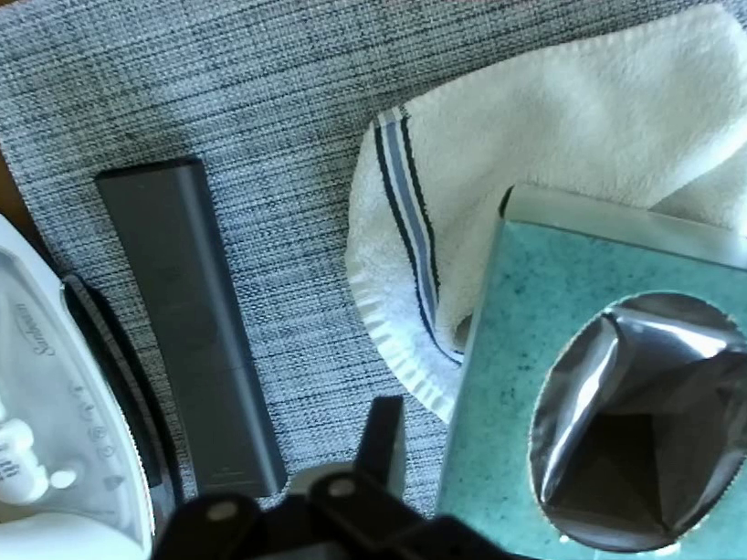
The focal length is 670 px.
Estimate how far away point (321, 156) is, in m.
0.333
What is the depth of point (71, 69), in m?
0.329
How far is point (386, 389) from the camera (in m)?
0.363
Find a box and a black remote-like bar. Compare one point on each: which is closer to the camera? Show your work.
Box: at (499, 365), depth ≈ 19.9 cm
Black remote-like bar: at (187, 321), depth ≈ 33.8 cm
Comparison: 19.9 < 33.8
Closer to the camera: box
